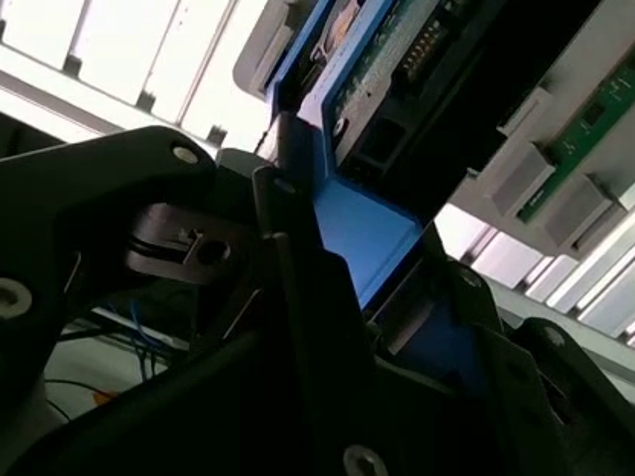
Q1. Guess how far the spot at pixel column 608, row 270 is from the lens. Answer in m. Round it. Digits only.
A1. 0.35

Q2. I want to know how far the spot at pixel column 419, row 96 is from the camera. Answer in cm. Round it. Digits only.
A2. 12

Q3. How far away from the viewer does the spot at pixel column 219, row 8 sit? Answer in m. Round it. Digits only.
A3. 0.28

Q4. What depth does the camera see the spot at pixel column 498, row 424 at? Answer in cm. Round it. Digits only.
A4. 8

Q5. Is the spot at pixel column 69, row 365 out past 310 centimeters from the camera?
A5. no

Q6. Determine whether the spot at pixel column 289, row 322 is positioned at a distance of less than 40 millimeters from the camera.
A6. no

